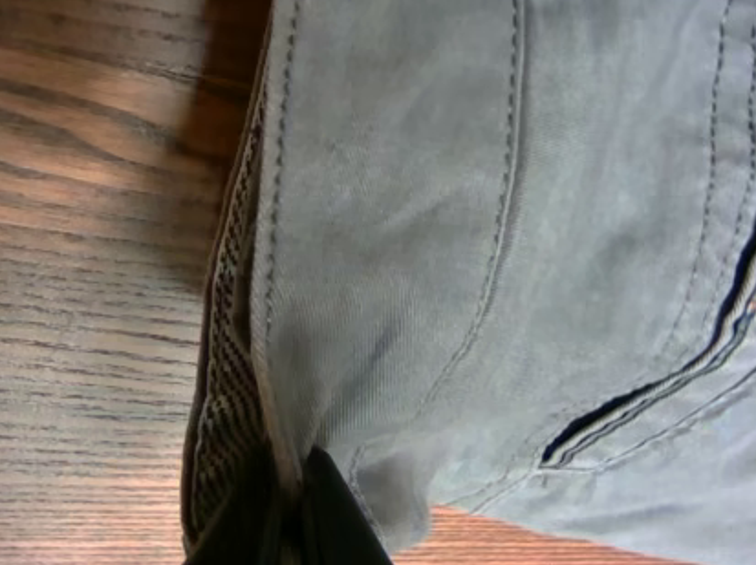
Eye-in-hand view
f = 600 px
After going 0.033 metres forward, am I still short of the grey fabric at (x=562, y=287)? yes
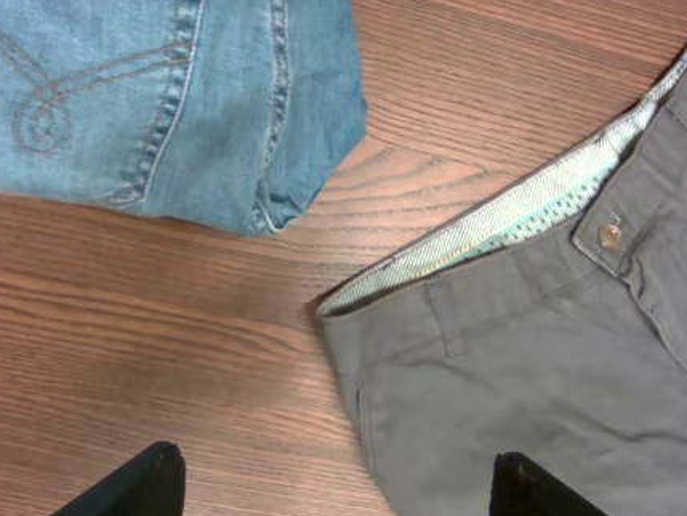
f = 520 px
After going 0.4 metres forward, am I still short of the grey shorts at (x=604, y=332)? no
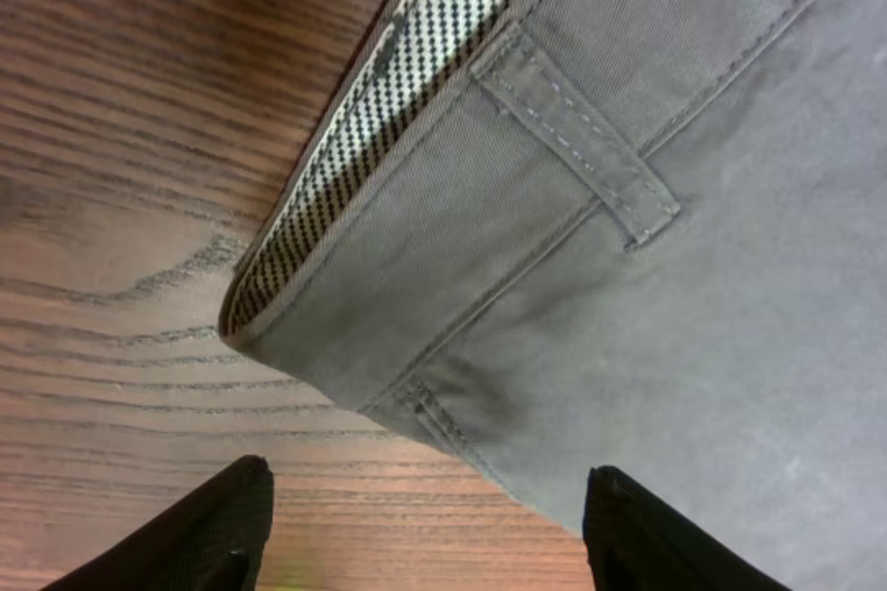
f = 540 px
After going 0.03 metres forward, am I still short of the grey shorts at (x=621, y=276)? yes
